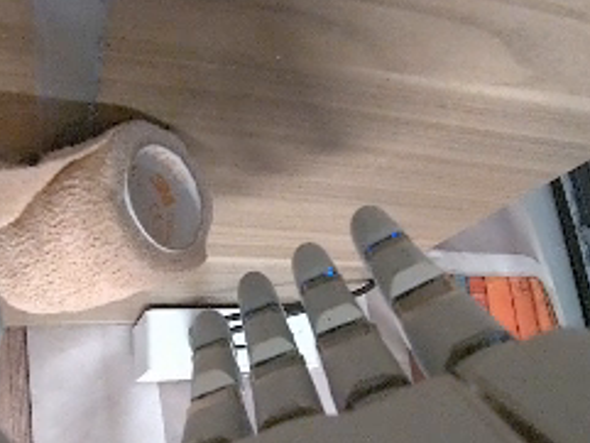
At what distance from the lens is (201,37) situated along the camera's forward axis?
150 mm

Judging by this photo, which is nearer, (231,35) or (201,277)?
(231,35)

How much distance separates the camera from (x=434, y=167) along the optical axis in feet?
0.807

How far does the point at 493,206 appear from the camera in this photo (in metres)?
0.297

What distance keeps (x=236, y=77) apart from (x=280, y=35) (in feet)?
0.064

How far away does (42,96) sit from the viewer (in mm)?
160

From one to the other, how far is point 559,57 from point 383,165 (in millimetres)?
71

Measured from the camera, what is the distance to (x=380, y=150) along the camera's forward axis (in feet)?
0.736

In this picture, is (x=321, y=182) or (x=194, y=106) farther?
(x=321, y=182)

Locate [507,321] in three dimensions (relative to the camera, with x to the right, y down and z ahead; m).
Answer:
(0.196, 0.090, 0.552)

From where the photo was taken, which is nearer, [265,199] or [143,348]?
[265,199]

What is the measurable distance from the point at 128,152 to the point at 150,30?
0.116 feet

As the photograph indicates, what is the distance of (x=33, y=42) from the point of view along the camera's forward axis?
0.458 feet

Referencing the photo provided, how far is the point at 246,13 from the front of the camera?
0.146 meters

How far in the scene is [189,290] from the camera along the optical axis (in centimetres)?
37.1

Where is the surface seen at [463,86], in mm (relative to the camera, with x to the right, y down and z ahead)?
(52, -39, 193)

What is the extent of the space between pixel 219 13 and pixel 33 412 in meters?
0.368

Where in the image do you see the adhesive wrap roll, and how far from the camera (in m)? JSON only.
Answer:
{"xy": [99, 216], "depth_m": 0.156}
